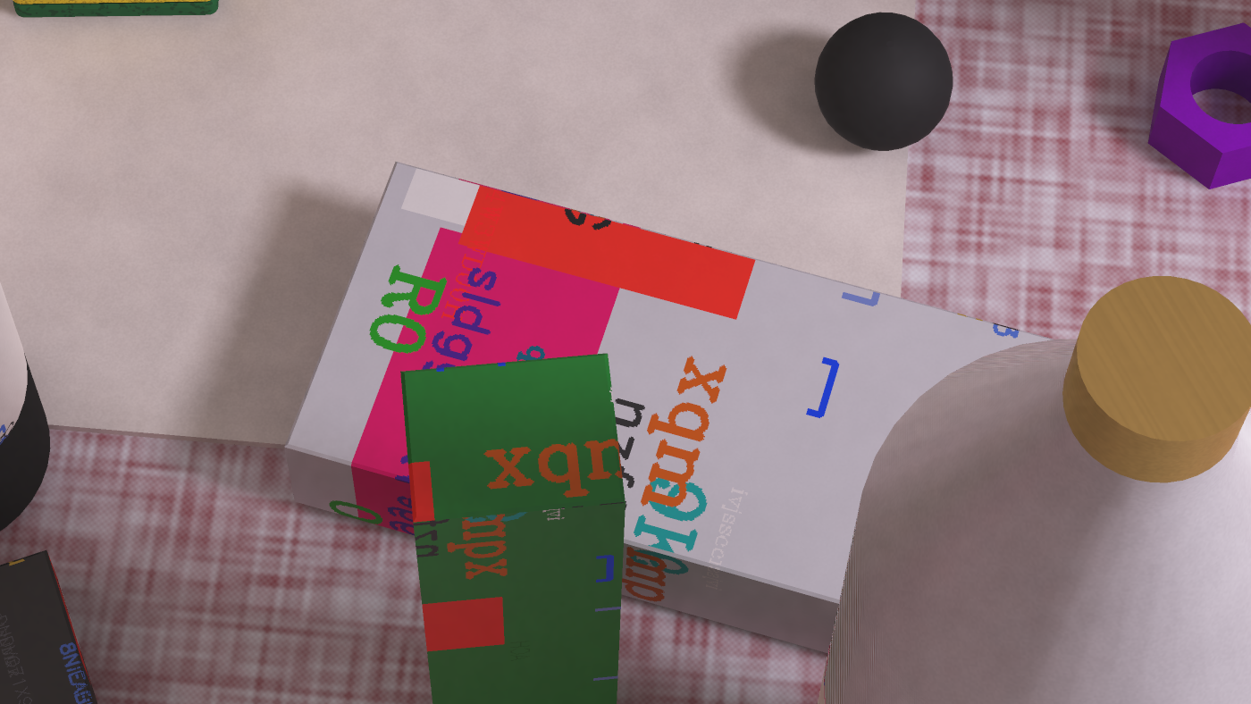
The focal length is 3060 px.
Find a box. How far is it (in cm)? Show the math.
Position in the image: (517, 529)
Opposite edges: (416, 545), (624, 527)
Size in the image = √((624 − 416)² + (545 − 527)²) = 209 px
Real size ≈ 4.3 cm
Depth = focal length × real size ÷ size in the image = 3060 × 4.3 ÷ 209 = 63.0 cm
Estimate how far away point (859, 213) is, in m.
0.860
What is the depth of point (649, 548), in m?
0.774
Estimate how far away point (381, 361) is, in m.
0.797
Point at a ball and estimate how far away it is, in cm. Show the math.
Position in the image: (884, 81)
Opposite edges: (884, 12), (884, 150)
Size in the image = 150 − 12 = 138 px
Real size ≈ 3.8 cm
Depth = focal length × real size ÷ size in the image = 3060 × 3.8 ÷ 138 = 84.3 cm
